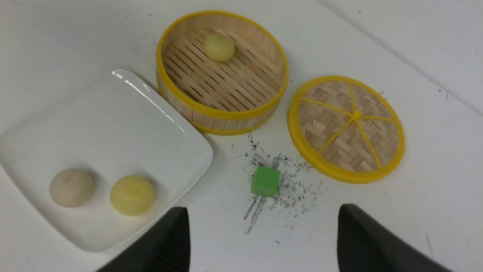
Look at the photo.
What's the grasp width for the green cube near 265,180 in m? Leave out the unit.
Answer:
0.038
Looking at this photo, what's the depth of the green cube near 265,180 in m? Leave out the unit.
Answer:
0.481
